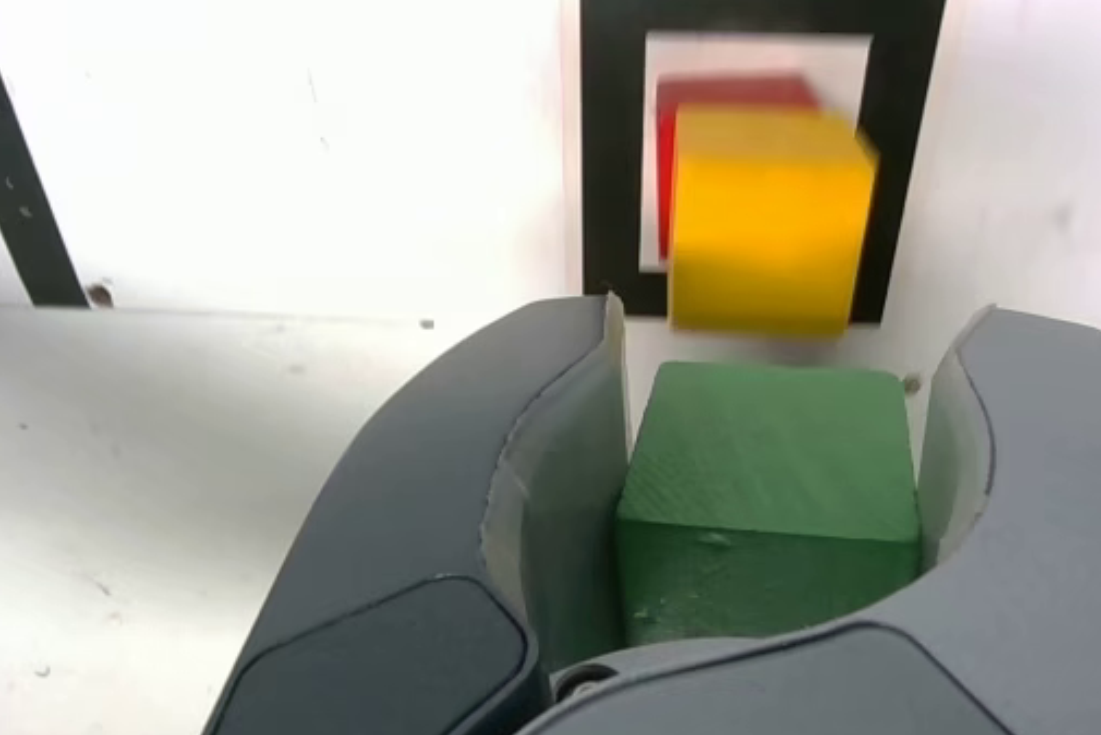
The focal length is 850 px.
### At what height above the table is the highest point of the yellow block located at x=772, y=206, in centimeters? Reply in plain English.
It reaches 8.1 centimetres.

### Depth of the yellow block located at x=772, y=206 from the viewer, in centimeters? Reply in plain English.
Estimated at 17.5 centimetres.

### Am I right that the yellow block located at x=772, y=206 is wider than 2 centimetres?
yes

